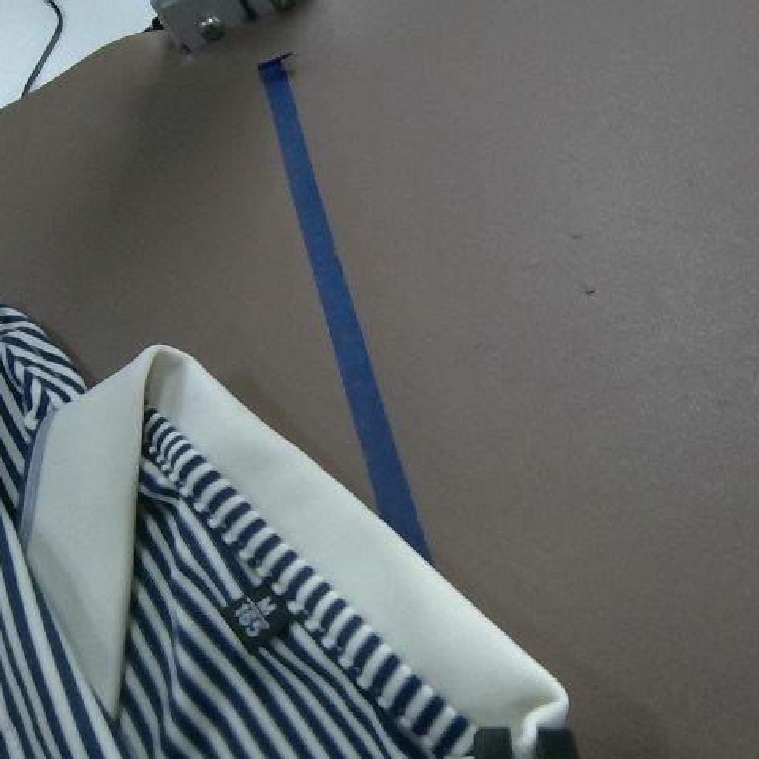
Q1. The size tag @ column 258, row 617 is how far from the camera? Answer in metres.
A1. 0.18 m

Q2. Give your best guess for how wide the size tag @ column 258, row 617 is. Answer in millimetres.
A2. 13 mm

